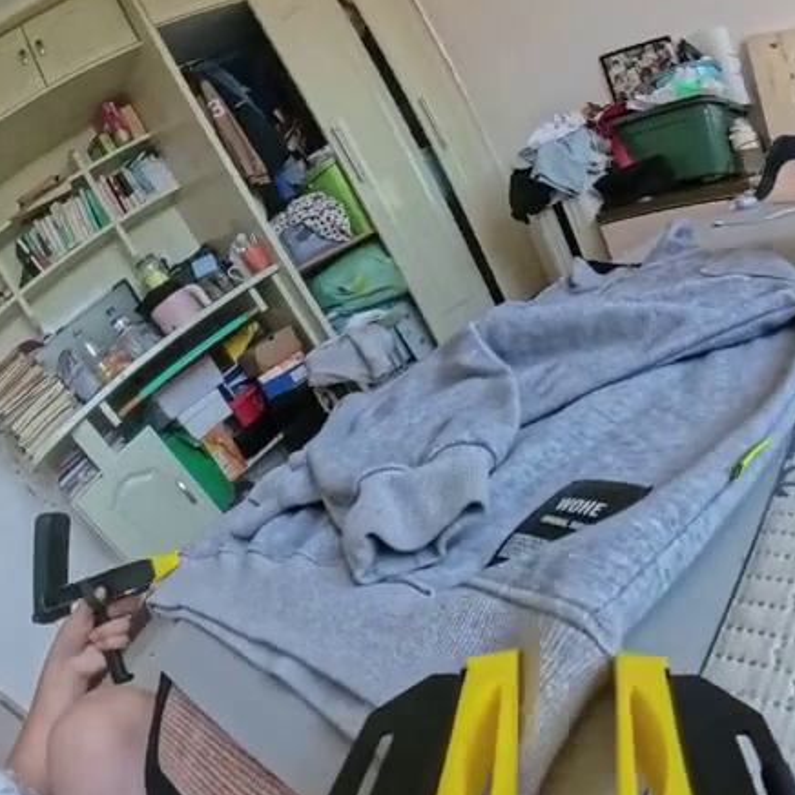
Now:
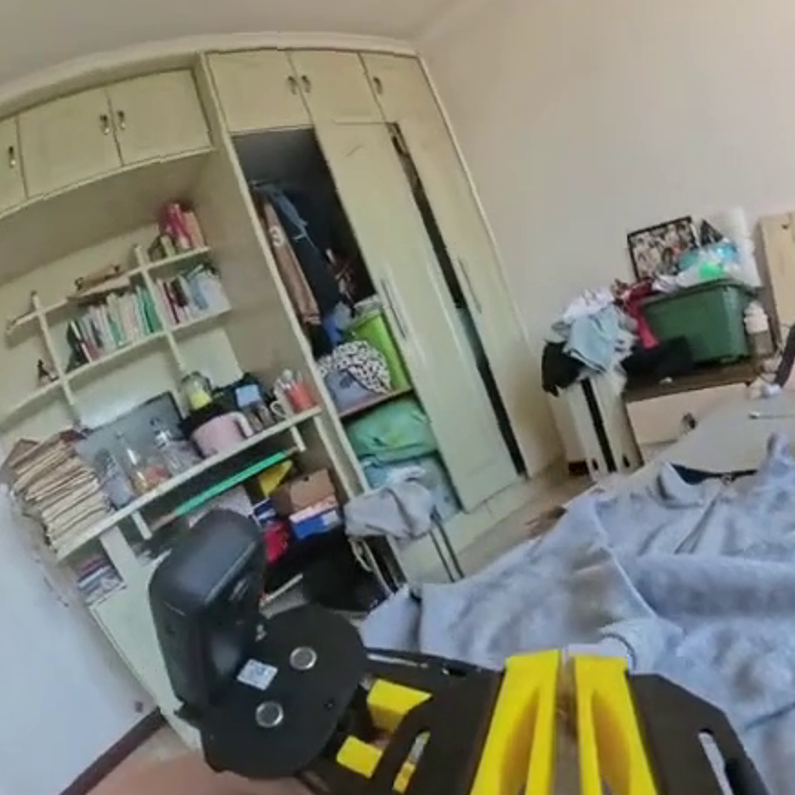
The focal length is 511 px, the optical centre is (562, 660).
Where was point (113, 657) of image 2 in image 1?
[101, 544]
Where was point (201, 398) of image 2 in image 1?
[157, 278]
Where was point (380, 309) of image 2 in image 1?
[334, 158]
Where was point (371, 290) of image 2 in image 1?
[323, 142]
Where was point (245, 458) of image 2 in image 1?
[206, 327]
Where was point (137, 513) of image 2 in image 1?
[104, 403]
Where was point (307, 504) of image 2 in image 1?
[274, 363]
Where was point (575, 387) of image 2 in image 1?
[547, 213]
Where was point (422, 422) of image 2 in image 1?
[388, 264]
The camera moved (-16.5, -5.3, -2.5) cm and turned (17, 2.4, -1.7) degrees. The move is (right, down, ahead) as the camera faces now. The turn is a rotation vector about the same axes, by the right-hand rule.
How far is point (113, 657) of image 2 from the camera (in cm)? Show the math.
In image 1: (101, 544)
Lens distortion: too large to triangulate
Estimated depth ≈ 199.9 cm
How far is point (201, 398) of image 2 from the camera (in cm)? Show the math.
In image 1: (157, 278)
Lens distortion: too large to triangulate
Estimated depth ≈ 198.9 cm
